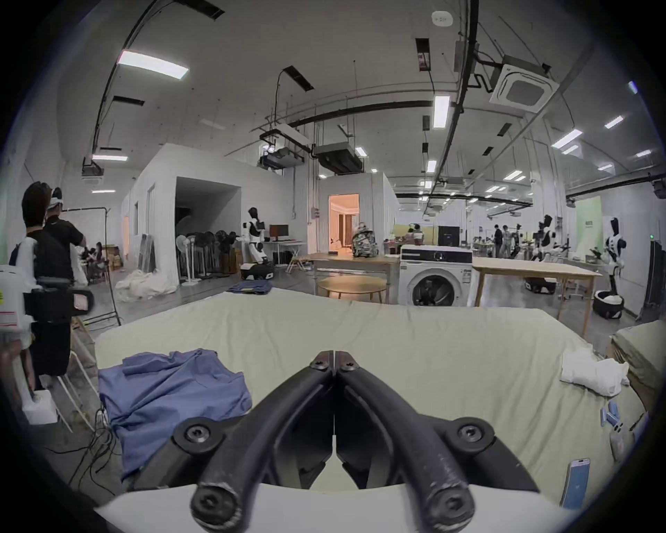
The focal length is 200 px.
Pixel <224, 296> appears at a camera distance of 3.6ft.
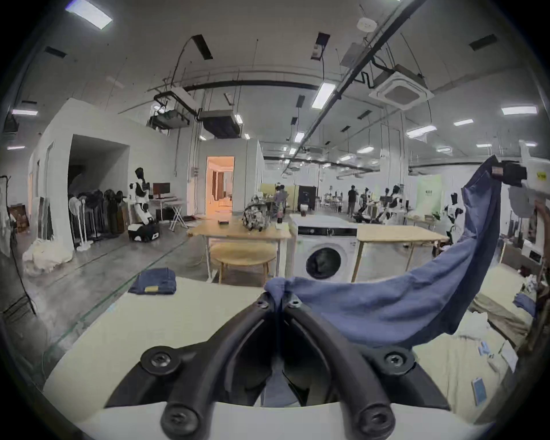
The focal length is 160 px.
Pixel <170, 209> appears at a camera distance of 15.3ft.
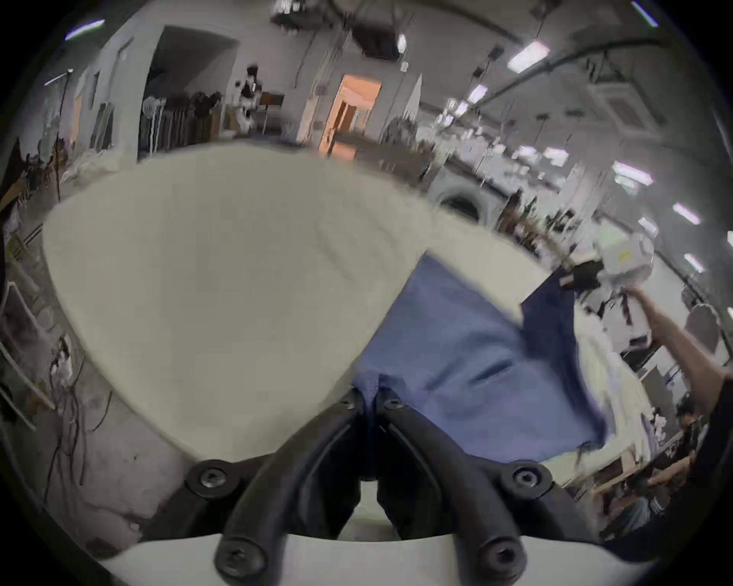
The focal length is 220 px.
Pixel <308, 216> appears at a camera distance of 1.3ft.
